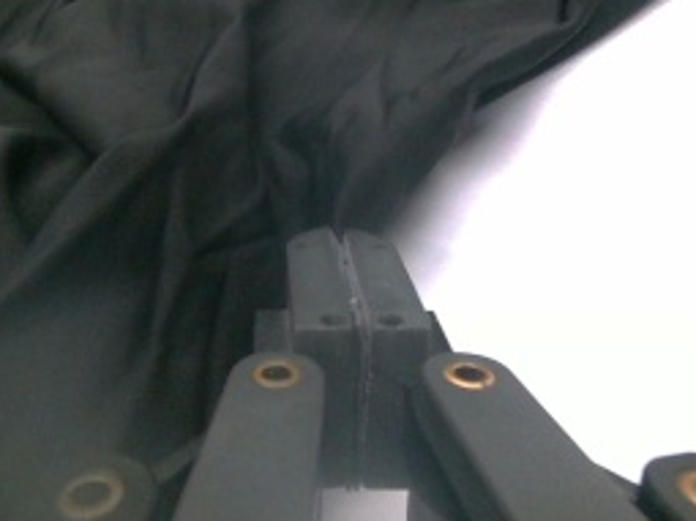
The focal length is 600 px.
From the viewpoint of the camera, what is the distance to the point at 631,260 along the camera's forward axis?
138 mm

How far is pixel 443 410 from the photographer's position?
0.07m

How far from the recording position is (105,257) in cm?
12.4

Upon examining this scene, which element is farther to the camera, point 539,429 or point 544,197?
point 544,197

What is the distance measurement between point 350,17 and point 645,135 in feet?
0.28

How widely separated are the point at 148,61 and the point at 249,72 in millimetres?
31

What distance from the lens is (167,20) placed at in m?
0.17

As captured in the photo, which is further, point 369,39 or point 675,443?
point 369,39

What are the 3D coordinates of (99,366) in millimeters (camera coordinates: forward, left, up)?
(110, 48, -20)

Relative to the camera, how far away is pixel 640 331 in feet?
0.42

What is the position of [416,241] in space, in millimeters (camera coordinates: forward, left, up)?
(131, -14, 4)

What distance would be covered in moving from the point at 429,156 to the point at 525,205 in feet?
0.09

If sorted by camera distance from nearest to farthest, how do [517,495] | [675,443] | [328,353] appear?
1. [517,495]
2. [328,353]
3. [675,443]

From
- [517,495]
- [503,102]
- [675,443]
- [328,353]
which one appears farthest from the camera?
[503,102]

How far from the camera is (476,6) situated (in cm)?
18.2

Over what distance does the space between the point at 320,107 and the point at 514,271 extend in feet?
0.22

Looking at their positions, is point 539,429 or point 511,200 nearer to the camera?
point 539,429

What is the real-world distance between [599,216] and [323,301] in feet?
0.28

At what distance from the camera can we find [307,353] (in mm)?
79

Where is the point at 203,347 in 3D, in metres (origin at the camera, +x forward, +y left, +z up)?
(0.122, 0.030, -0.018)

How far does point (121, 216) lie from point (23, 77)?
0.07m

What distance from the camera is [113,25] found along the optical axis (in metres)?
0.17

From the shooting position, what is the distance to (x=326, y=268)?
0.309 ft
